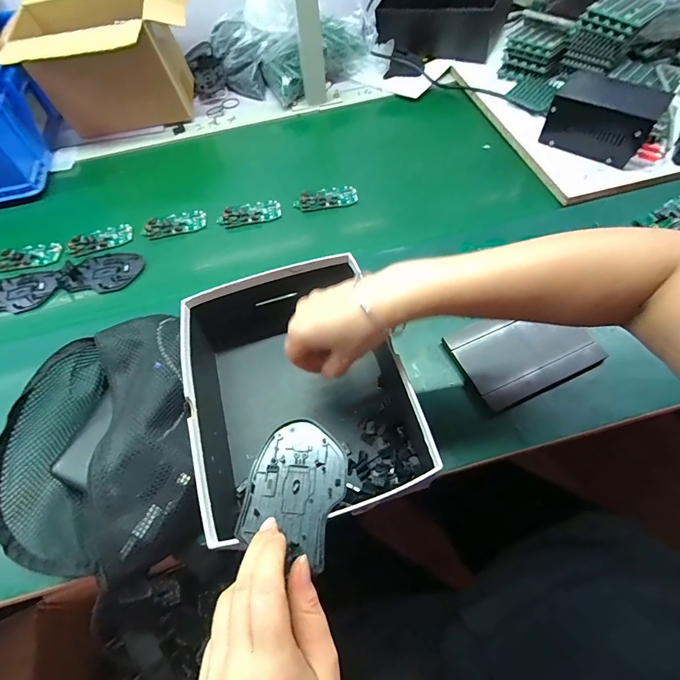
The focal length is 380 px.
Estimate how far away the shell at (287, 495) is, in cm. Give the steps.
Opposite edges: (326, 433), (288, 562)
True size ~ 10.6 cm
Size in the image = sqrt((326 - 288)**2 + (562 - 433)**2) = 134 px
Depth = focal length * true size / size in the image = 380 * 10.6 / 134 = 30.1 cm
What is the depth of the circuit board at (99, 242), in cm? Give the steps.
Opposite edges: (66, 249), (133, 233)
True size ~ 10.7 cm
Size in the image = sqrt((133 - 66)**2 + (249 - 233)**2) = 69 px
Depth = focal length * true size / size in the image = 380 * 10.7 / 69 = 58.9 cm
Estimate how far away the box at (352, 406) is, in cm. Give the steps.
Opposite edges: (265, 271), (332, 517)
True size ~ 26.9 cm
Size in the image = sqrt((332 - 265)**2 + (517 - 271)**2) = 255 px
Depth = focal length * true size / size in the image = 380 * 26.9 / 255 = 40.1 cm
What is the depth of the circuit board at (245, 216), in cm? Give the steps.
Opposite edges: (217, 220), (281, 209)
True size ~ 10.1 cm
Size in the image = sqrt((281 - 217)**2 + (220 - 209)**2) = 65 px
Depth = focal length * true size / size in the image = 380 * 10.1 / 65 = 59.0 cm
